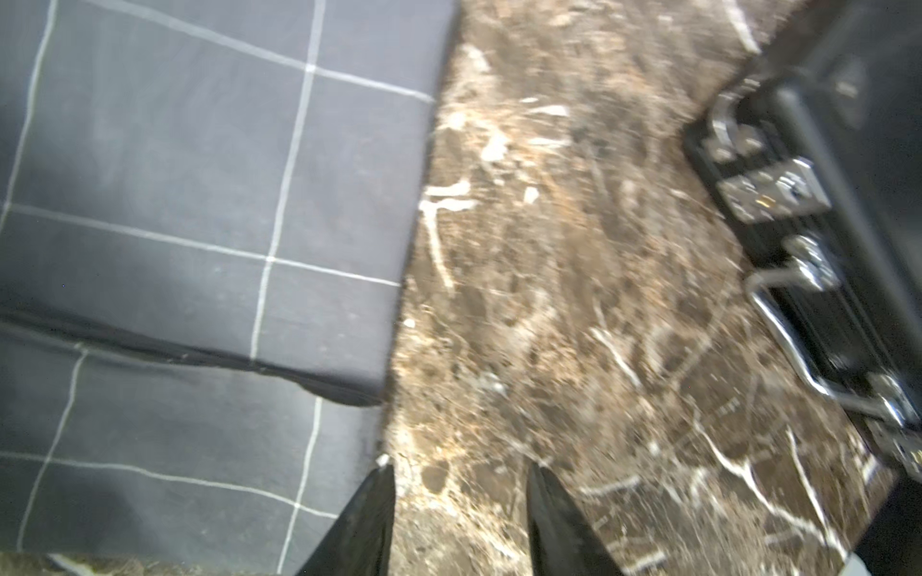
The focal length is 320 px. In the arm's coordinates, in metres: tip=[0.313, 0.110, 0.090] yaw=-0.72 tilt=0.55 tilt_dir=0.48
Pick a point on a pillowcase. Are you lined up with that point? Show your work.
Pillowcase: pixel (175, 199)
Where the gripper would land: (426, 401)
Error right in the picture ≈ -0.114 m
Error up in the picture ≈ 0.093 m
Picture right, in the arm's axes = (cos(yaw), sin(yaw)) = (cos(-0.72), sin(-0.72)) = (0.752, -0.659)
Picture up, in the arm's axes = (-sin(yaw), cos(yaw)) = (0.659, 0.752)
Move = error right × picture right + error up × picture up = -0.114 × (0.752, -0.659) + 0.093 × (0.659, 0.752) = (-0.024, 0.145) m
Target = tip + move = (0.313, 0.110) + (-0.024, 0.145) = (0.289, 0.255) m
Length of the move = √((-0.024)² + 0.145²) = 0.147 m
Lined up (within 0.02 m)? 0.147 ≥ 0.02, so no
